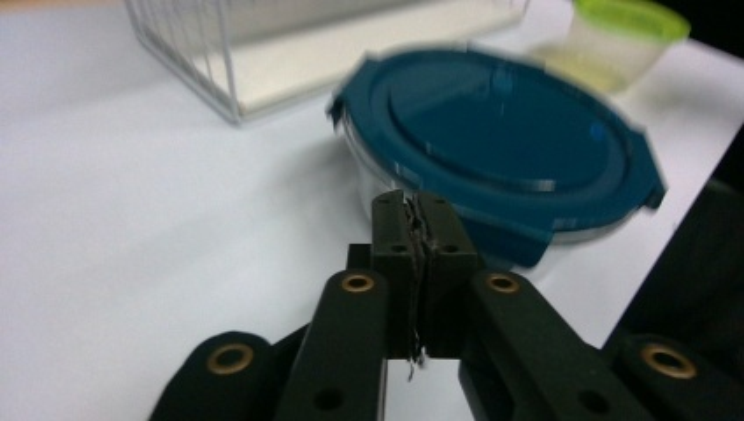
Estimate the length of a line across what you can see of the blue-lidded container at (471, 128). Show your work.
Real size ≈ 13.9 cm
Edges: (337, 91), (633, 211)
Size in pixels = √((633 - 337)² + (211 - 91)²) = 319 px
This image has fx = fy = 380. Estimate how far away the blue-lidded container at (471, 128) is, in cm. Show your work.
Depth = focal length × real size / size in pixels = 380 × 13.9 / 319 = 16.6 cm
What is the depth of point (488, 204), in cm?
14.4
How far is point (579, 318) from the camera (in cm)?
19.0
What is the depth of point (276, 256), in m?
0.194
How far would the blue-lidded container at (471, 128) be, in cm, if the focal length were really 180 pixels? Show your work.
Depth = focal length × real size / size in pixels = 180 × 13.9 / 319 = 7.8 cm
